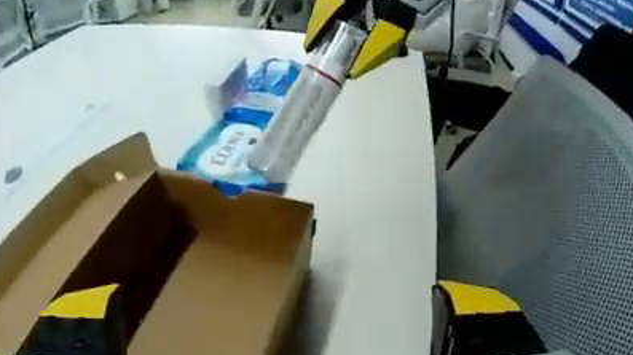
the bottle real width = 2.9 centimetres
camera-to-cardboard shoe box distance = 31.5 centimetres
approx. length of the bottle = 11.8 centimetres
